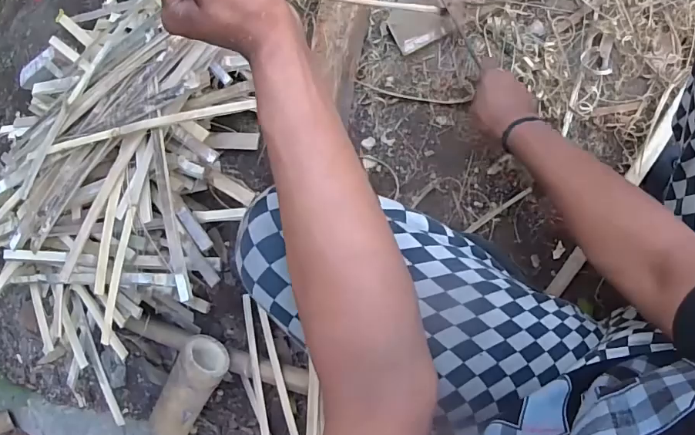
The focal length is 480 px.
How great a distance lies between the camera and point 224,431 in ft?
2.66

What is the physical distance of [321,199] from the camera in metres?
0.32

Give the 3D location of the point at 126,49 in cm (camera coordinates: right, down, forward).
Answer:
(-39.1, -27.4, 71.2)

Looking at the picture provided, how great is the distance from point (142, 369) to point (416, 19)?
846mm

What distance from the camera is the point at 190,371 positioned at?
0.69 m

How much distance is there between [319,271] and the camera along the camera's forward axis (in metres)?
0.32

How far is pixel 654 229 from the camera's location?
0.32m

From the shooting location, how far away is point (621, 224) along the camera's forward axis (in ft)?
1.14

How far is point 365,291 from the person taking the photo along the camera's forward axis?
1.032 ft

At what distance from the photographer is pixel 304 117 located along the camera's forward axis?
0.32 metres

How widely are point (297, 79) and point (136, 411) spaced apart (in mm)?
876

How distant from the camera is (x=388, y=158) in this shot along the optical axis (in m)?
0.71

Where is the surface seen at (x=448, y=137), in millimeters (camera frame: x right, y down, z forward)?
(146, -117, 674)

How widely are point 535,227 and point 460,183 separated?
12.7cm

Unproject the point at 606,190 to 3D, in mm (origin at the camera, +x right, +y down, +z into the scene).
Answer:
(227, -24, 372)
